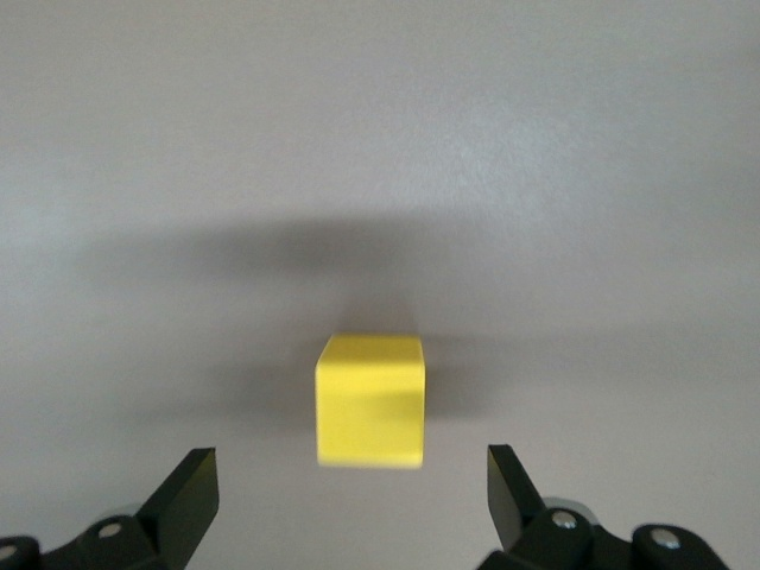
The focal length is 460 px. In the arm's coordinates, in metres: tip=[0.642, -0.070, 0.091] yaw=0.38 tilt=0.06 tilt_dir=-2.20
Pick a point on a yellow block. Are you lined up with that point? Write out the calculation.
Yellow block: at (371, 377)
Going straight down, the gripper lands at: (362, 409)
Offset right in the image ≈ 0.005 m
Offset up in the image ≈ 0.014 m
Image right, in the arm's axes = (cos(yaw), sin(yaw)) = (cos(0.38), sin(0.38)) = (0.929, 0.371)
Image up, in the arm's axes = (-sin(yaw), cos(yaw)) = (-0.371, 0.929)
Move = offset right × image right + offset up × image up = 0.005 × (0.929, 0.371) + 0.014 × (-0.371, 0.929) = (-0.001, 0.015) m
Target = tip + move = (0.642, -0.070) + (-0.001, 0.015) = (0.641, -0.055) m
Length of the move = √((-0.001)² + 0.015²) = 0.015 m
Lined up (within 0.02 m)? 0.015 < 0.02, so yes
